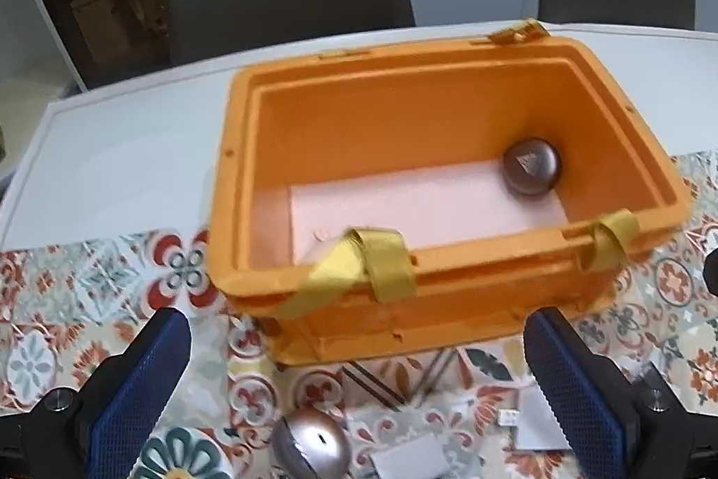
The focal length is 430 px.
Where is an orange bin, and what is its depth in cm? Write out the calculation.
Position in the image: (441, 107)
Opposite edges: (425, 41), (461, 342)
Size in the image = √((461 - 425)² + (342 - 41)²) = 303 px
Real size ≈ 23.6 cm
Depth = focal length · real size / size in the image = 430 · 23.6 / 303 = 33.5 cm
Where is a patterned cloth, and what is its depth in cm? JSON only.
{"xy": [62, 308], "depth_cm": 35.8}
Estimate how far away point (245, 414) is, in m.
0.30
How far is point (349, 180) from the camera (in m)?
0.41
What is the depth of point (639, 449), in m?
0.06
